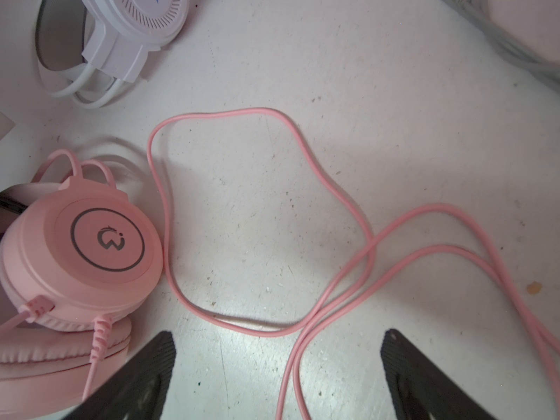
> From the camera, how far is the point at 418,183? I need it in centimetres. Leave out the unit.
16.5
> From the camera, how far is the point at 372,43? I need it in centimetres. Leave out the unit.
18.8
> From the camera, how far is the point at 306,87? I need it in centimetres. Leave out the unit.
20.2
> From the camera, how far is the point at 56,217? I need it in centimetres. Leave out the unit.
16.6
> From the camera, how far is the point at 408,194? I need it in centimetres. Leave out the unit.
16.6
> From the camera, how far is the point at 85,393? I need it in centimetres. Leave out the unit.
16.1
